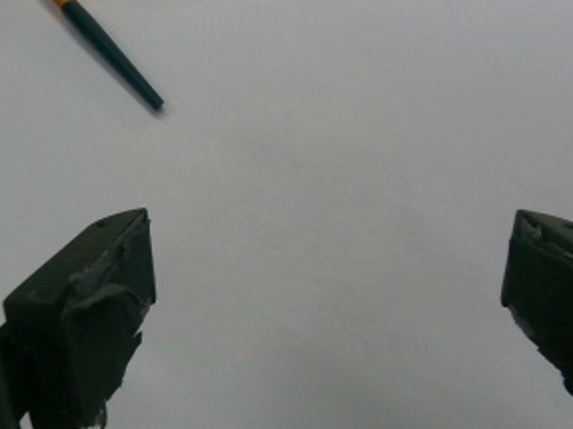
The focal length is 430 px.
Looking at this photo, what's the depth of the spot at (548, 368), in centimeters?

Maybe 15.4 cm.

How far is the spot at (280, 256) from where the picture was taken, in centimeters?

Close to 17.6 cm.

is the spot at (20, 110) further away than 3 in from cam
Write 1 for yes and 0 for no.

1

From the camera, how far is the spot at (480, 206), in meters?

Depth: 0.191 m.

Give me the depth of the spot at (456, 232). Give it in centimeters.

Somewhere near 18.4 cm.

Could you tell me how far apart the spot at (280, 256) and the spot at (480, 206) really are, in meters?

Close to 0.092 m.

